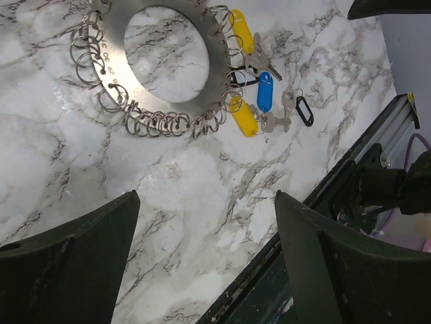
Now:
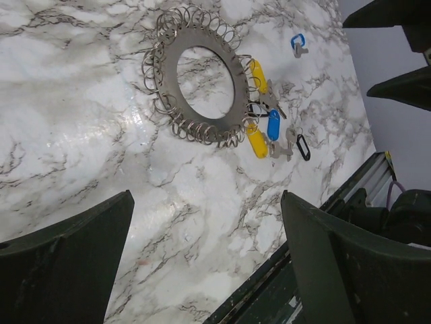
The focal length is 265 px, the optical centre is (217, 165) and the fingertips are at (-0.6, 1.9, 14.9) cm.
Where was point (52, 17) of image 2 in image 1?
out of view
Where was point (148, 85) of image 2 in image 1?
[86, 76]
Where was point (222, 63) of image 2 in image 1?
[190, 24]
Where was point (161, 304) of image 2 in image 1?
[142, 321]
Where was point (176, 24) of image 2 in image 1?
out of view
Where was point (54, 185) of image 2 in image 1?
out of view
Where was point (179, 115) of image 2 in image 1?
[135, 109]
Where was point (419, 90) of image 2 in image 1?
out of view
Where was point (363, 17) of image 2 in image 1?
out of view
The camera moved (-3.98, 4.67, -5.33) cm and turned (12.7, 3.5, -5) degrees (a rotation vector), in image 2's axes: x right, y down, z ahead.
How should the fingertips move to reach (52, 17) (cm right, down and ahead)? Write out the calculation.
Match in image 1: out of view, so can't triangulate
Depth by eye ≈ 20.8 cm
Right of the camera ≈ -13.1 cm
Down from the camera ≈ -11.7 cm
From the fingertips = (right, down, depth) − fingertips = (-13.1, -11.7, 20.8) − (-0.6, 1.9, 14.9) = (-12.5, -13.6, 5.9) cm
Is that point where the fingertips would close? no
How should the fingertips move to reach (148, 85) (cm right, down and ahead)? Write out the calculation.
Match in image 1: (86, 76)
Lens distortion: small
With the camera's turn undone = (86, 76) rotated by (-12.7, -3.5, 5) degrees = (78, 125)
Disparity in x = 78 − 148 = -70 px
Pixels from centre = 78 − 217 = -139 px
Depth = (focal length × move right − pixels from centre × move ahead) / disparity = (265 × (-3.98) − (-139) × (-5.33)) / (-70) = (-1054.7 − 740.87) / (-70) = -1795.57 / (-70) = 25.7 cm
Right of the camera = (x − centre x) × depth / focal length = (148 − 217) × 25.7 / 265 = -6.7 cm
Down from the camera = (y − centre y) × depth / focal length = (85 − 165) × 25.7 / 265 = -7.8 cm
From the fingertips = (right, down, depth) − fingertips = (-6.7, -7.8, 25.7) − (-0.6, 1.9, 14.9) = (-6.1, -9.7, 10.8) cm
Is that point where the fingertips would close? no
